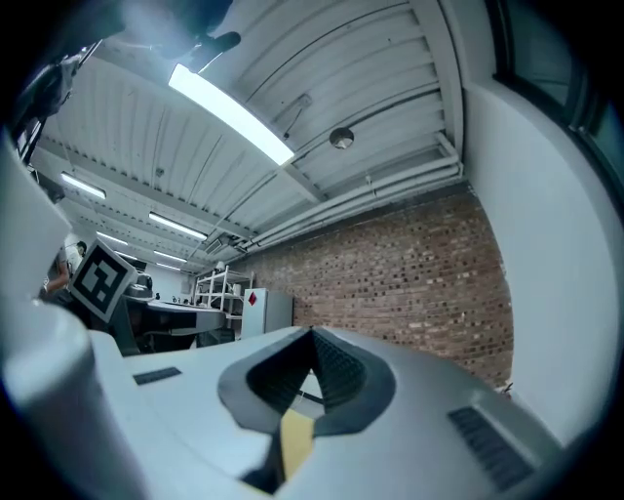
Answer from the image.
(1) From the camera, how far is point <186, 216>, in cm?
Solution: 208.1 centimeters
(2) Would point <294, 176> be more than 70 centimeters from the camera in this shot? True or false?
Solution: True
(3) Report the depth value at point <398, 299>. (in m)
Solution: 1.342 meters
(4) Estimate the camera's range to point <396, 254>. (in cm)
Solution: 148.6 centimeters
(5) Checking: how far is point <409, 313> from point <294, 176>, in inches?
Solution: 75.8 inches
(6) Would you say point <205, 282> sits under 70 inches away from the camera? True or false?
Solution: False
